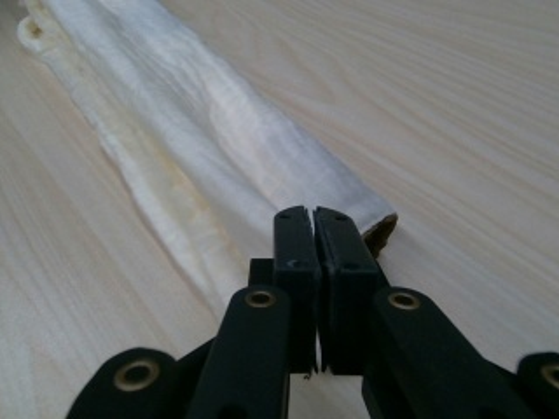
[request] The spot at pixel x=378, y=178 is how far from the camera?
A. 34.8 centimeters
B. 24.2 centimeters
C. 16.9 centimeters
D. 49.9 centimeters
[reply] C
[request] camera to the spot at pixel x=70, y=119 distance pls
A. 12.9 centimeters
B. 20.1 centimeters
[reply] B
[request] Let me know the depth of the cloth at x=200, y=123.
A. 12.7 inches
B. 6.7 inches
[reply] B
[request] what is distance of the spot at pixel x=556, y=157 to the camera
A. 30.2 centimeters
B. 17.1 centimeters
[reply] B
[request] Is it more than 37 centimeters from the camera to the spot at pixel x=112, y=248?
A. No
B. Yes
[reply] A
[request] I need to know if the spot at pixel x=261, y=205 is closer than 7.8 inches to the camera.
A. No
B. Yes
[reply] B
